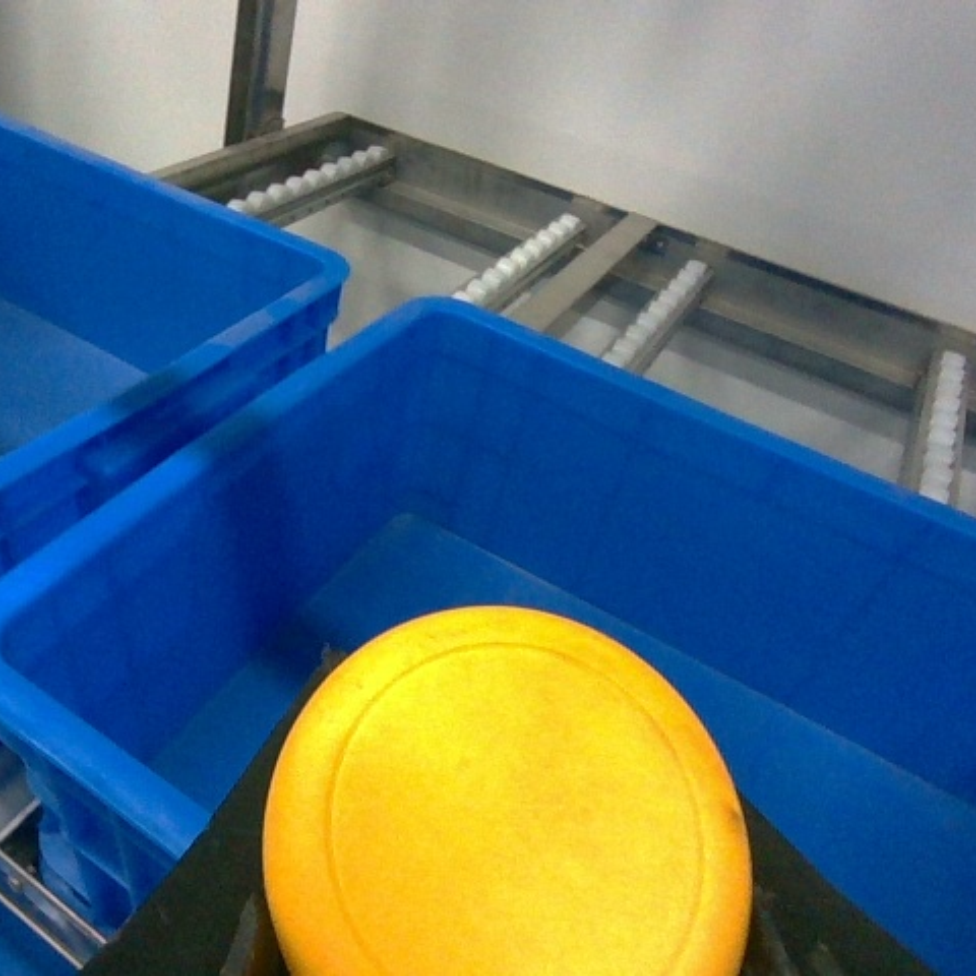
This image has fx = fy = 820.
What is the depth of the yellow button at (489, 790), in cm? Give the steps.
Physical size ≈ 3.8 cm
Opposite edges: (269, 790), (735, 790)
Apparent size = 735 − 269 = 466 px
Depth = focal length × physical size ÷ apparent size = 820 × 3.8 ÷ 466 = 6.7 cm
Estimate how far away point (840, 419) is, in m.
0.964
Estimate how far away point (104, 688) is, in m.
0.336
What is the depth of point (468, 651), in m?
0.071
